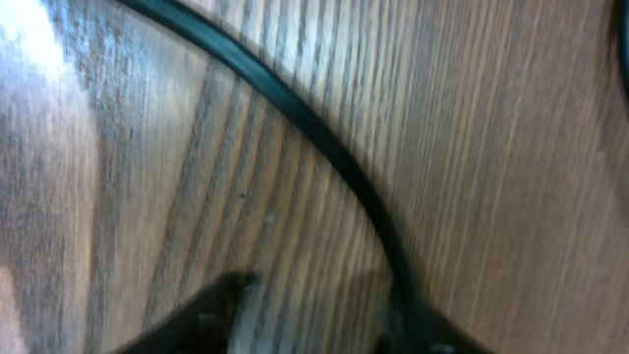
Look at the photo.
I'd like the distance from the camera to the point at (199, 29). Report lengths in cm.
8.4cm
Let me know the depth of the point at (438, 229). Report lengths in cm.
10.7cm
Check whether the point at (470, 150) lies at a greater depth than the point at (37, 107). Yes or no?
yes
